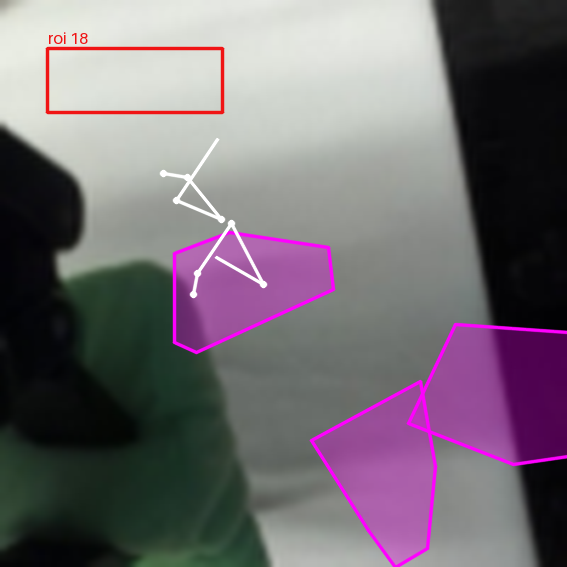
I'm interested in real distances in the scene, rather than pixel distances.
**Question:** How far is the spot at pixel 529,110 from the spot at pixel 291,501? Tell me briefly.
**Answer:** I'd say 97.3 cm.

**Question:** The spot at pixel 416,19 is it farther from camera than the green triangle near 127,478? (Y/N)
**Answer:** Y

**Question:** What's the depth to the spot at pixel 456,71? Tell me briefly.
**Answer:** The camera is 111.5 cm from the spot at pixel 456,71.

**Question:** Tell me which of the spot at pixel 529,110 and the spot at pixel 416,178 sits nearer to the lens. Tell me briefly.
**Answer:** The spot at pixel 416,178, it seems.

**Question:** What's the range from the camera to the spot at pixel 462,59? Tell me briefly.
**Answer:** 111.5 cm, roughly.

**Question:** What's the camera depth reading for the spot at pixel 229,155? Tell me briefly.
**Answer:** It's about 27.4 cm away.

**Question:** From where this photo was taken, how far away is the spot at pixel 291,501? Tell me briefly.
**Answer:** That's 26.5 cm.

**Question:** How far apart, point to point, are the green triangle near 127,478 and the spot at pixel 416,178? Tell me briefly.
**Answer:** Around 17.3 cm, point to point.

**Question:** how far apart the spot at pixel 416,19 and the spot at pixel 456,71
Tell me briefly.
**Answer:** The distance is about 89.6 cm.

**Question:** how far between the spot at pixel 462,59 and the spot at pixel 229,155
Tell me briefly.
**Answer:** Close to 93.2 cm.

